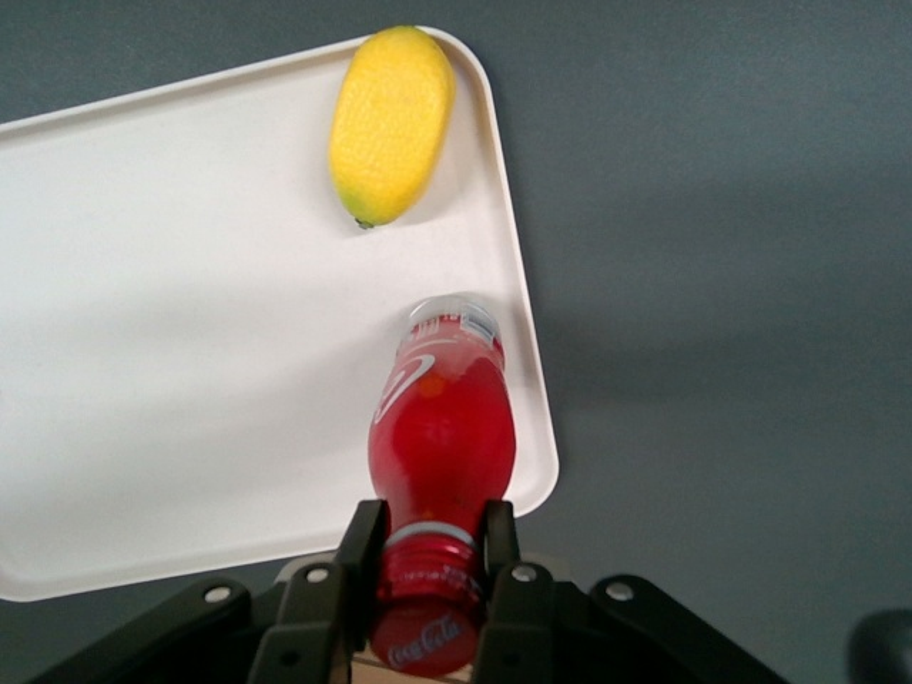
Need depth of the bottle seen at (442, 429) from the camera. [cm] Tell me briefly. The bottle seen at (442, 429) sits 15.9 centimeters from the camera.
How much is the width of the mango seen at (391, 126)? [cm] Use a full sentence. To fit around the mango seen at (391, 126), the fingers should spread 4.7 centimeters.
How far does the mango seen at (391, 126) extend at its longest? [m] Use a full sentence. The true length of the mango seen at (391, 126), not its pixel size, is 0.088 meters.
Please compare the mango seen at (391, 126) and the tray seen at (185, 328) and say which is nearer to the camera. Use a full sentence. Looking at the mango seen at (391, 126) and the tray seen at (185, 328), the camera sits closer to the mango.
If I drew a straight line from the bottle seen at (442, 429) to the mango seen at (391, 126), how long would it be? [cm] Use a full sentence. The distance of the bottle seen at (442, 429) from the mango seen at (391, 126) is about 13.4 centimeters.
